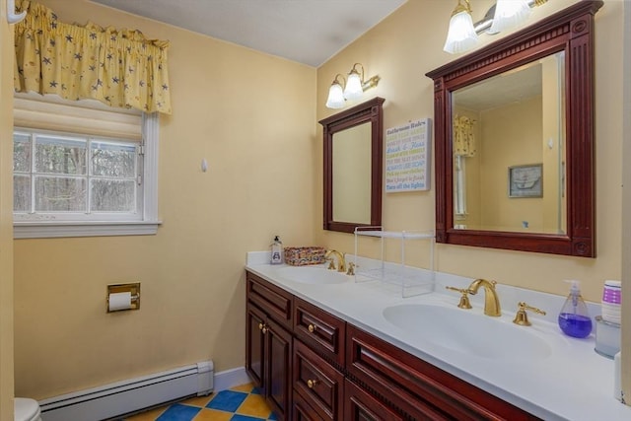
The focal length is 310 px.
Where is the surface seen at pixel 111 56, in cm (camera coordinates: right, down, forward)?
(-115, -87, 176)

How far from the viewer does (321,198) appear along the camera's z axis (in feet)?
7.93

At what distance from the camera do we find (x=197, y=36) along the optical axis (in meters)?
2.04

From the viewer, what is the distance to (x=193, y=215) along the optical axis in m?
2.04

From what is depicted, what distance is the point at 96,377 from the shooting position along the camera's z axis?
1.77 metres

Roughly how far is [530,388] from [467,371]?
0.40ft

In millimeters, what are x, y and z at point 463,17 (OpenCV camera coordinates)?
(611, -795, 1281)

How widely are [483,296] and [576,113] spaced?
736 mm

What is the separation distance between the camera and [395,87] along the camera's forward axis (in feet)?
5.73

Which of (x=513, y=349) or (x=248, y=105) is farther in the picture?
(x=248, y=105)

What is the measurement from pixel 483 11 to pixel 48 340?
8.69 ft

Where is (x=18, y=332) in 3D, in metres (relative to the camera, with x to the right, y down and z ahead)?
(-1.53, 0.63, 1.60)

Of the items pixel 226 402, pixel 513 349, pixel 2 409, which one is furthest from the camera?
pixel 226 402

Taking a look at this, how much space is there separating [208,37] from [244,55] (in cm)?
25

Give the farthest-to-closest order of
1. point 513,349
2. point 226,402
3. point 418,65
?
point 226,402 > point 418,65 > point 513,349

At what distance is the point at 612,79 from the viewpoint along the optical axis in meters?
0.96

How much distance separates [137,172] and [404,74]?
1.68 m

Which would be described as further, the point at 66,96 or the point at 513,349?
the point at 66,96

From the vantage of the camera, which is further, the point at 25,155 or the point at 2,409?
the point at 25,155

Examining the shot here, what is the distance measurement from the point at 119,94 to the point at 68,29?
1.23ft

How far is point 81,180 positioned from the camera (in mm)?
1792

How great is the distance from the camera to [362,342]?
1.08 meters

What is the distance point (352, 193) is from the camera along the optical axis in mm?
2084
